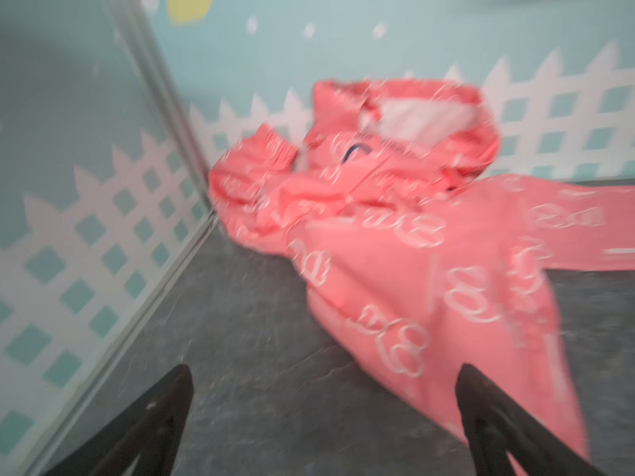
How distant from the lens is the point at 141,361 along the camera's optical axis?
0.931 ft

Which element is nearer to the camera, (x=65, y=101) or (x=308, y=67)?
(x=65, y=101)

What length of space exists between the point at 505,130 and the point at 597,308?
0.892 feet

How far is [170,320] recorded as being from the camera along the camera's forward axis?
31.8 centimetres

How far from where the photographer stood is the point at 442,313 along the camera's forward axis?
19.3 centimetres

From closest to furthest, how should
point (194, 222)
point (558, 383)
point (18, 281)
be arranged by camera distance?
1. point (558, 383)
2. point (18, 281)
3. point (194, 222)

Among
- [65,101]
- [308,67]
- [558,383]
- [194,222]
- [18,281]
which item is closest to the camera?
[558,383]

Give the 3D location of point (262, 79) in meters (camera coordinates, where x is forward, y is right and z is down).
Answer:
(0.426, -0.088, -0.240)

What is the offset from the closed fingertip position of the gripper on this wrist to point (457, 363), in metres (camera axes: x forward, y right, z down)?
(0.086, 0.094, 0.031)

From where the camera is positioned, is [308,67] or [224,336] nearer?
[224,336]

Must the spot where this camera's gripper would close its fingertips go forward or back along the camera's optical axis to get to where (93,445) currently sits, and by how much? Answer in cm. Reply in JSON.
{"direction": "back", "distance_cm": 3.1}

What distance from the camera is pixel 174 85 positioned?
17.84 inches

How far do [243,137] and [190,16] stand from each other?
175mm

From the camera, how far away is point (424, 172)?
36.0cm

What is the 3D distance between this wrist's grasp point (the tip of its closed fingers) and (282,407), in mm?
160

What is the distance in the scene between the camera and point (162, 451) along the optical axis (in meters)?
0.085

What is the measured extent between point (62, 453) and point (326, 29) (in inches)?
20.58

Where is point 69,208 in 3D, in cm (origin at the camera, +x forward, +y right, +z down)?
(32.4, -29.9, -3.4)

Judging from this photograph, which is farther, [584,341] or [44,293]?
[44,293]

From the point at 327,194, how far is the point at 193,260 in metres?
0.221

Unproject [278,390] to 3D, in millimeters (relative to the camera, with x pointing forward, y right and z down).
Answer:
(239, -35, 126)

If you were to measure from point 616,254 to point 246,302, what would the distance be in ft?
1.324

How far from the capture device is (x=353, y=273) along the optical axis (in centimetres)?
24.0

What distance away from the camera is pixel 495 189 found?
1.145ft

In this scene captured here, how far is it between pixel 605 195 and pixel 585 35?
190 millimetres

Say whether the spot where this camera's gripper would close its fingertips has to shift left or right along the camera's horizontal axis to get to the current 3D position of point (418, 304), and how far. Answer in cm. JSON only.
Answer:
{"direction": "right", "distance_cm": 7.6}

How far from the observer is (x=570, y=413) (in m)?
0.166
